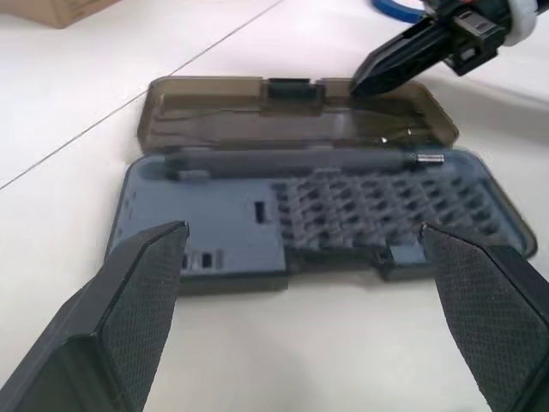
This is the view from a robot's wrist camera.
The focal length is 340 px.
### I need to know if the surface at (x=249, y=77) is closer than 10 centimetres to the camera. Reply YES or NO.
NO

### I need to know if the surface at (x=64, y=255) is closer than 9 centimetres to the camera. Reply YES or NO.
NO

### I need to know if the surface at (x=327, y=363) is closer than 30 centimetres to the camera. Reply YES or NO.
YES

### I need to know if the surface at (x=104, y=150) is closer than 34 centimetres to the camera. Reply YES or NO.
YES

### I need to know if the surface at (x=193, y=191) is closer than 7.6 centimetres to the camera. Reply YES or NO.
NO

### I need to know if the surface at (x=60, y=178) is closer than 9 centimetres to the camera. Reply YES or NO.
NO

